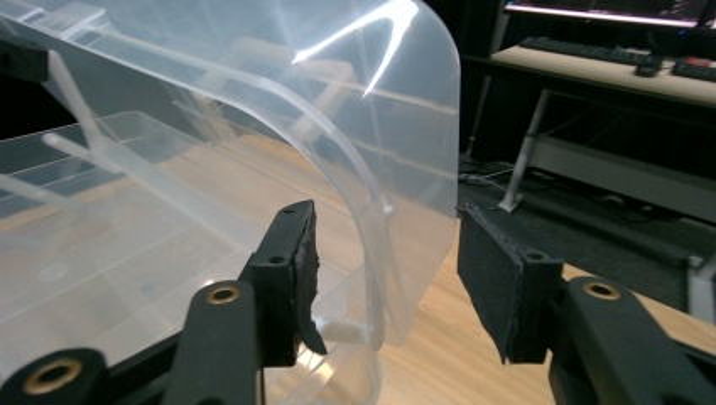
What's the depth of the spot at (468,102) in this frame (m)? 2.083
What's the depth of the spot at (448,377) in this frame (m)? 0.333
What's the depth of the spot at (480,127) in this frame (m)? 2.097
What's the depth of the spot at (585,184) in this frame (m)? 1.888
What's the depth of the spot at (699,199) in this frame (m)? 1.349
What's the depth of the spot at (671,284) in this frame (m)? 1.404
